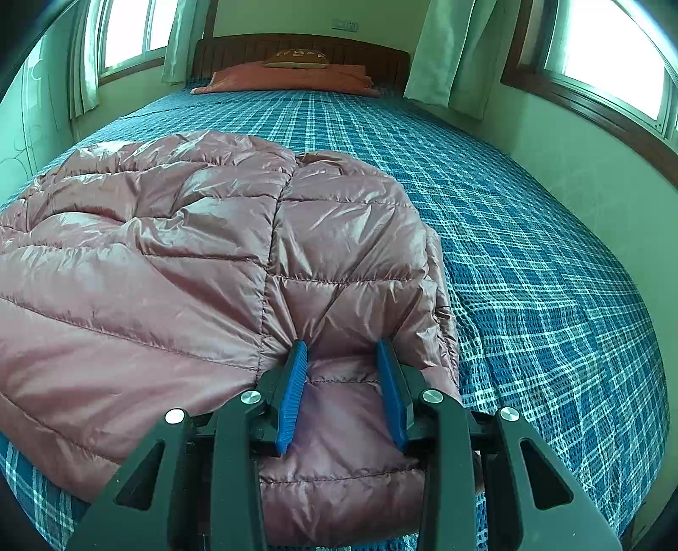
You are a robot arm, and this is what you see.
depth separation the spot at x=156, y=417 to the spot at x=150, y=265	41mm
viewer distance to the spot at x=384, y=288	117mm
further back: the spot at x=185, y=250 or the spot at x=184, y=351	the spot at x=185, y=250
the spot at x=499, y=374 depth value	142mm
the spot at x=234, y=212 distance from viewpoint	139mm
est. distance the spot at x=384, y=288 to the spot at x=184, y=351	97mm
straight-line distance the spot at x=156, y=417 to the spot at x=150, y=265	82mm
